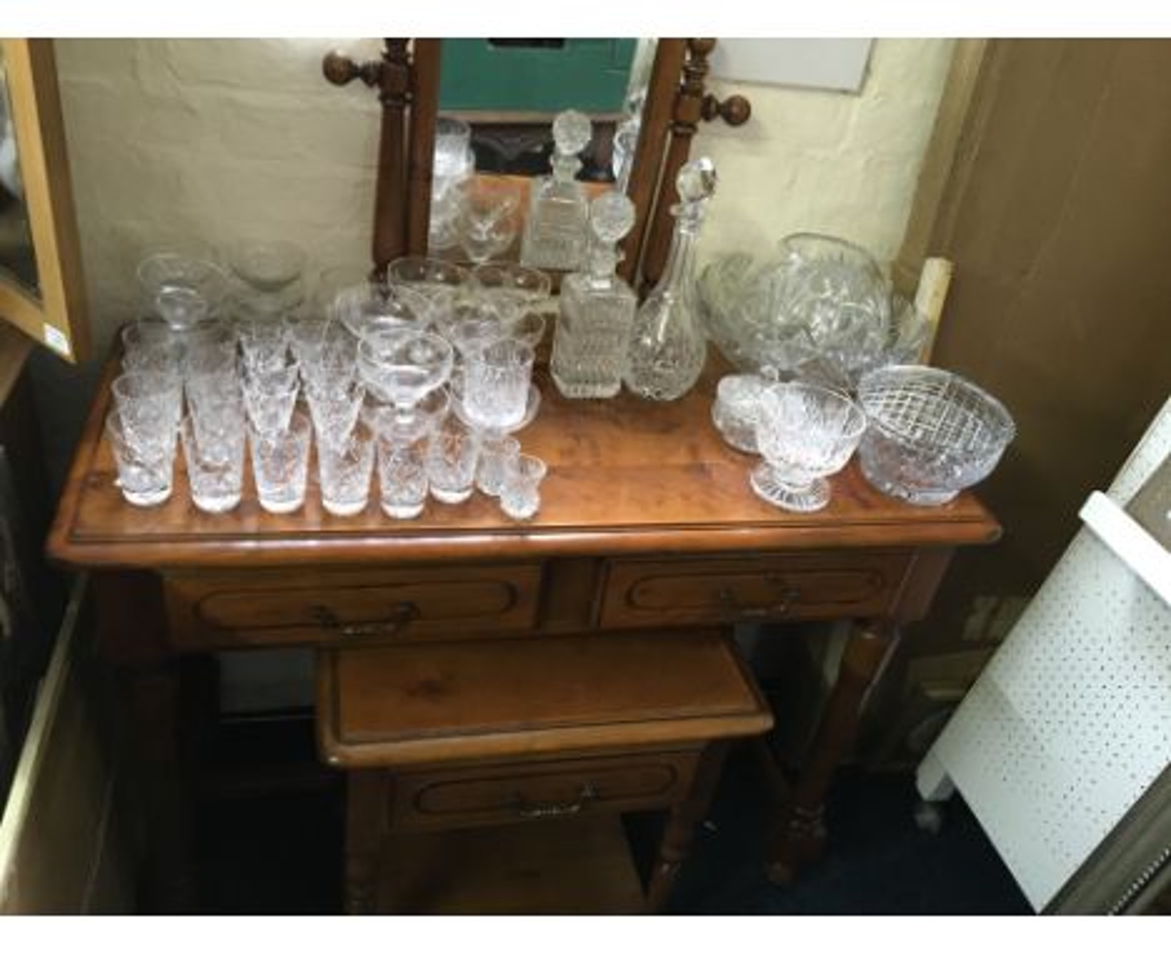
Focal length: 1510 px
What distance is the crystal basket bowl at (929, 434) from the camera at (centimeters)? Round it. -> Estimated at 196 cm.
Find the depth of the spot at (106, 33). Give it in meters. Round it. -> About 1.74 m from the camera.
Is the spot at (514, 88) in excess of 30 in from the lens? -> Yes
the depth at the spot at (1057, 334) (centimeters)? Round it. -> I'd estimate 209 cm.
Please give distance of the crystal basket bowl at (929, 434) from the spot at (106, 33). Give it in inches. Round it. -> roughly 44 in
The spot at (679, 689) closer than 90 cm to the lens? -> No
